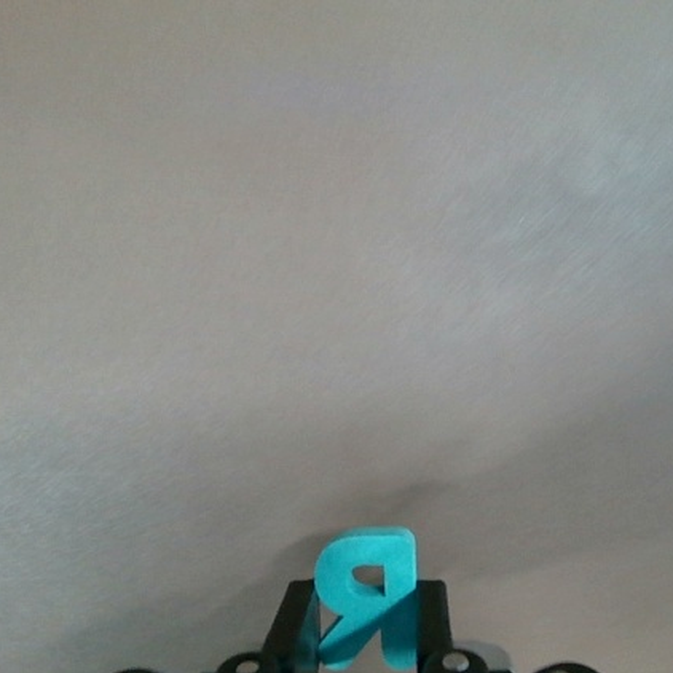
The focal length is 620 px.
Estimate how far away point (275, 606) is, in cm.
18.3
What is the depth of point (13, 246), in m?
0.17
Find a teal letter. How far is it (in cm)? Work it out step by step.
Position in the image: (369, 610)
Opposite edges: (366, 528), (366, 643)
Apparent size = 643 − 528 = 115 px
Physical size ≈ 2.8 cm
Depth = focal length × physical size ÷ apparent size = 620 × 2.8 ÷ 115 = 15.1 cm
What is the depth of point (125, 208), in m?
0.18
